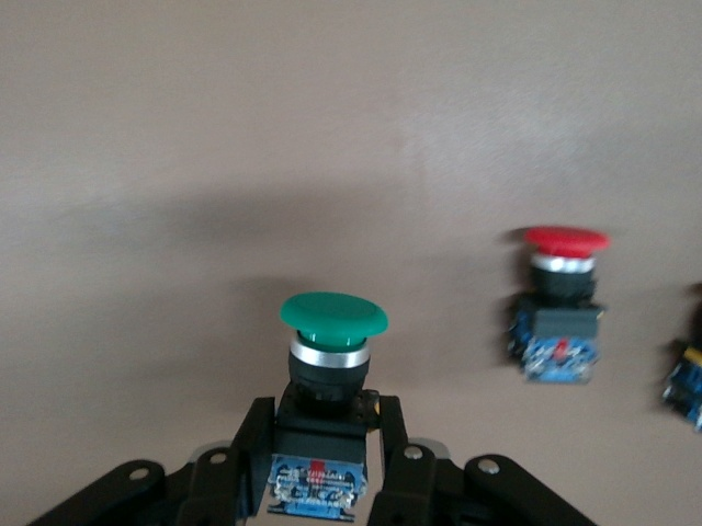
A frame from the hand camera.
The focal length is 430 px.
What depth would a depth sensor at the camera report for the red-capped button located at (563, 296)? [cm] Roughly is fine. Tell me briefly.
Depth: 21cm.
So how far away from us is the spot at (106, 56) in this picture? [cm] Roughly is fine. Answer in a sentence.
The spot at (106, 56) sits about 22cm away.
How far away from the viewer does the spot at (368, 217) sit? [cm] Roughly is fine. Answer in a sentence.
It's roughly 23cm from the lens.
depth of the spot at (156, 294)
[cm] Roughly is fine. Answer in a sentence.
It's about 24cm away.
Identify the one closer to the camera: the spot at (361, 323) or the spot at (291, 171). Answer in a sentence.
The spot at (361, 323) is nearer.
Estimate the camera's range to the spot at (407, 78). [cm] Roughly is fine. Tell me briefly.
Depth: 22cm.
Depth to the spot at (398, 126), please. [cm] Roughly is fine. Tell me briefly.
Depth: 22cm.
